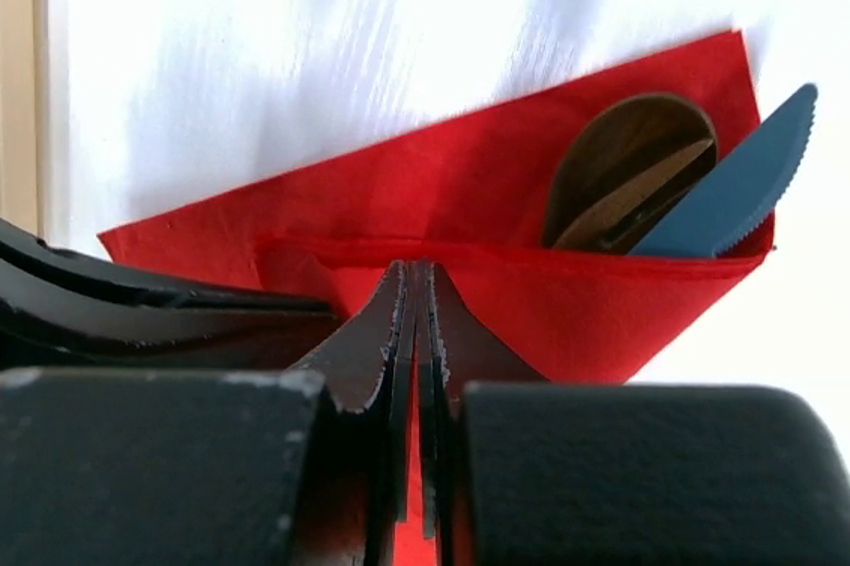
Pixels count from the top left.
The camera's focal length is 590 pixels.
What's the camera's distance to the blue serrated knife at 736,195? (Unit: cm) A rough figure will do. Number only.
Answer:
13
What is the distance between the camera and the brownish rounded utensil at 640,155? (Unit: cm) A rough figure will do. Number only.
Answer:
14
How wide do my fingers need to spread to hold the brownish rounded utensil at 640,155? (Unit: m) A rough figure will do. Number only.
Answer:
0.03
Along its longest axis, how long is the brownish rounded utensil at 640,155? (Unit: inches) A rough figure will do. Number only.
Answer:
2
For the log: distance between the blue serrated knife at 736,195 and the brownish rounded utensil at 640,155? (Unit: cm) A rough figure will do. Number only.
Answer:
2
